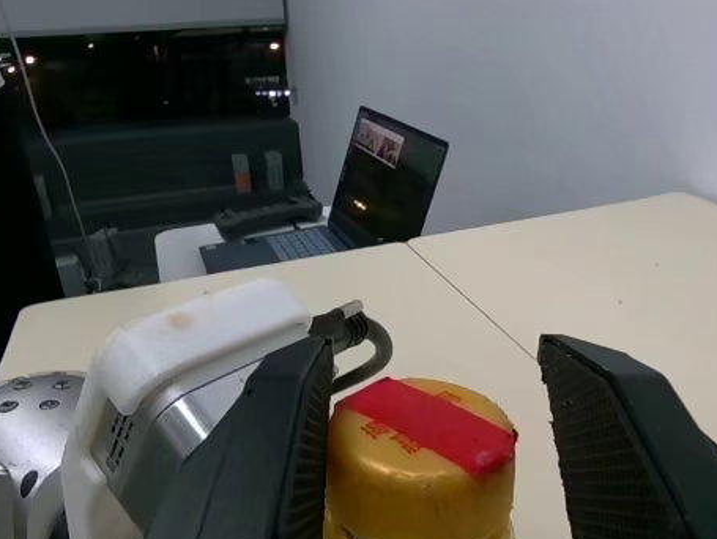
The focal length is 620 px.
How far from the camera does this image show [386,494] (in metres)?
0.079

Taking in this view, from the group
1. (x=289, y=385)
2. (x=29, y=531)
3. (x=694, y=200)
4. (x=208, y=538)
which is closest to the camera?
(x=208, y=538)

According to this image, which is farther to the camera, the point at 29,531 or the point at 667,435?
the point at 29,531

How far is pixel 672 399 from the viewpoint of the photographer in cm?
7.5

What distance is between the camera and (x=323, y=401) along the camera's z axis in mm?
92

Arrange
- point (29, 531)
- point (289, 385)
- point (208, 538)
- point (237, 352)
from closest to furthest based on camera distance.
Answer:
1. point (208, 538)
2. point (289, 385)
3. point (237, 352)
4. point (29, 531)

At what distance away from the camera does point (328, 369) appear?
97 millimetres

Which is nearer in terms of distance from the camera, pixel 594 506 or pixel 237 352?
pixel 594 506

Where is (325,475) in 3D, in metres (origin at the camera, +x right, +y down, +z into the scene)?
(-0.005, 0.029, 0.087)

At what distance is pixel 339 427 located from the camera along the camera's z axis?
90mm

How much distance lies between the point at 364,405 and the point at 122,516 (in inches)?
2.82

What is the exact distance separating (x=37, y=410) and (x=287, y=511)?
16.1 centimetres

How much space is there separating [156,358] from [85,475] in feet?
0.123

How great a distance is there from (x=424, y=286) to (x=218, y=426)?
507 millimetres

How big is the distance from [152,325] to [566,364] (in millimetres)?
73

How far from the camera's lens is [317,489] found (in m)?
0.082

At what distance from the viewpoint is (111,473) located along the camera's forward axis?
12.4 centimetres

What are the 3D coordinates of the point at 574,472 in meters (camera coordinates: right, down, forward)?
(0.033, 0.031, 0.093)

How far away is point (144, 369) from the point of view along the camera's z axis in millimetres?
108

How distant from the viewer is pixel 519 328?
0.496 m

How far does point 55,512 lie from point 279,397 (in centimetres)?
12.1

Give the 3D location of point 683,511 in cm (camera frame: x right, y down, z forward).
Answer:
(3.3, 2.4, 6.1)

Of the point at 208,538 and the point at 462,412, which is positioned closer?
the point at 208,538
